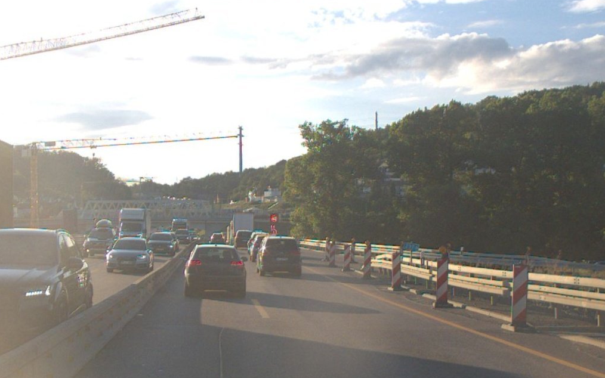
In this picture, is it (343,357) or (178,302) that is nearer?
(343,357)

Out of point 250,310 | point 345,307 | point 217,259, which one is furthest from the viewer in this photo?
point 217,259

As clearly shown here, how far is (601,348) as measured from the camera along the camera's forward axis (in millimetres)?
15057

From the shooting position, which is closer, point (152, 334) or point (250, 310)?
point (152, 334)

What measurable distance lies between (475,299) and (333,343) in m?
12.3

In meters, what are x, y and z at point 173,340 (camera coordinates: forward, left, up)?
(15.19, 2.05, -2.31)

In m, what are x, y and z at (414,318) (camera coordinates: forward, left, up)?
(20.84, -2.42, -2.66)

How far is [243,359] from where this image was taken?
13.0 m

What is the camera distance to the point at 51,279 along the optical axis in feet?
45.2

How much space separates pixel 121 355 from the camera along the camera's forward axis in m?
13.1

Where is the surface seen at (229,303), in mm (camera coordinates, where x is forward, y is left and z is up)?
(24521, 1866, -2785)

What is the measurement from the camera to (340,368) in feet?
40.0

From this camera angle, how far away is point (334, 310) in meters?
22.3

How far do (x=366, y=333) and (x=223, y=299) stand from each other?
9304 mm

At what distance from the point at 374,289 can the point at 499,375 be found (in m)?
20.1

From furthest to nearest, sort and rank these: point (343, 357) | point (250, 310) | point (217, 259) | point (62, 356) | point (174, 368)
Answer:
point (217, 259)
point (250, 310)
point (343, 357)
point (174, 368)
point (62, 356)

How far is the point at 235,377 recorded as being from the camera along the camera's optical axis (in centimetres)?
1131

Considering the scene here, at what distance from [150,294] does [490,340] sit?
34.8ft

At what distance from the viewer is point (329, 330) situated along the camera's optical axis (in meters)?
17.6

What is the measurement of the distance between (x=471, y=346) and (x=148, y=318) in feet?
24.1

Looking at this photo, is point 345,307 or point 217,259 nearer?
point 345,307

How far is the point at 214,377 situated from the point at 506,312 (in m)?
12.1

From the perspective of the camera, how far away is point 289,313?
21157 mm
